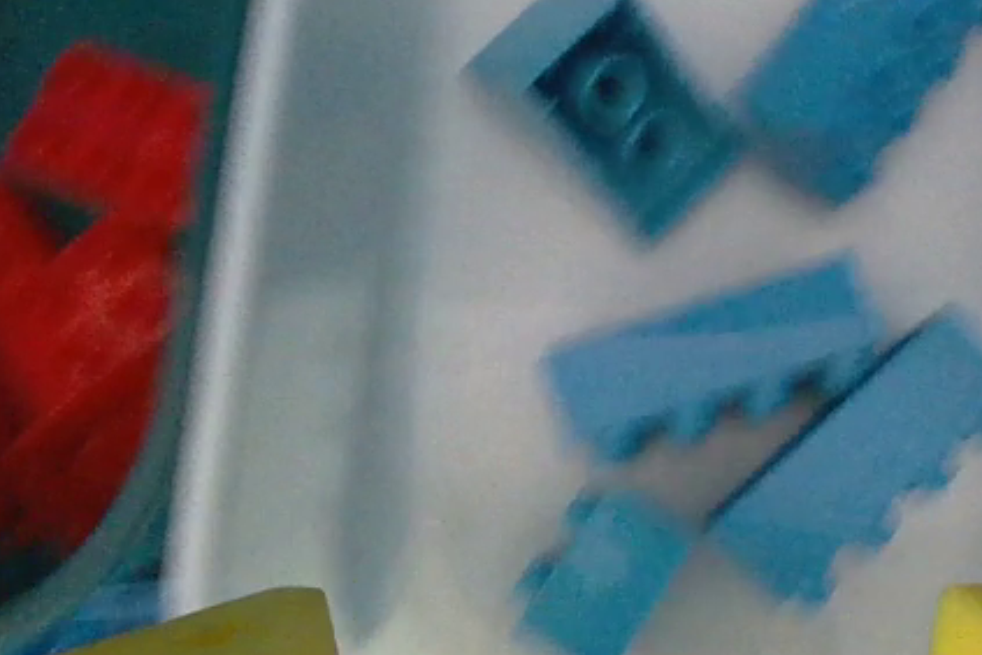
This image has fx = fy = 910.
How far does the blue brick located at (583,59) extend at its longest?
About 57 mm.
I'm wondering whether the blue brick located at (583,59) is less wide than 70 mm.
Yes.
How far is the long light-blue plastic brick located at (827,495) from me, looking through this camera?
About 166 mm.
